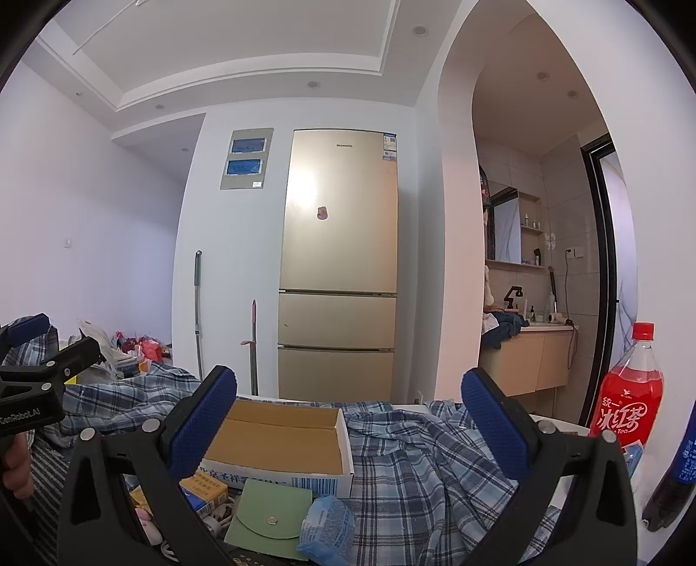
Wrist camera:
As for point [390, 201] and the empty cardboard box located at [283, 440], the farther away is point [390, 201].
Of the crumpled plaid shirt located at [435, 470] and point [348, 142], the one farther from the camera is point [348, 142].
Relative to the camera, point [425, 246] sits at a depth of 62 inches.
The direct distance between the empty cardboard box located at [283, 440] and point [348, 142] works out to 50 inches.
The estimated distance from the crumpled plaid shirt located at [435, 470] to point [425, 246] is 57 inches.
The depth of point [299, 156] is 46 inches.
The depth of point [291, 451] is 13 inches.
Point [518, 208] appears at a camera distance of 66 inches.
